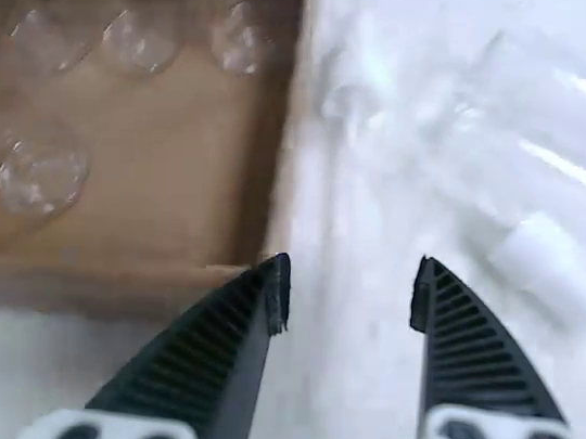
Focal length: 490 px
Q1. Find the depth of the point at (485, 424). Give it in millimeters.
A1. The camera is 76 millimeters from the point at (485, 424).

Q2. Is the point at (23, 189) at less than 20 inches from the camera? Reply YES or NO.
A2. YES

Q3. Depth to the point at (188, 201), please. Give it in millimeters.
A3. Looks like 204 millimeters.

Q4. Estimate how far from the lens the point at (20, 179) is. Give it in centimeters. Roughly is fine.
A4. Roughly 22 centimeters.

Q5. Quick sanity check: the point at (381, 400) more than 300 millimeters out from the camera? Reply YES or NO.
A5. NO

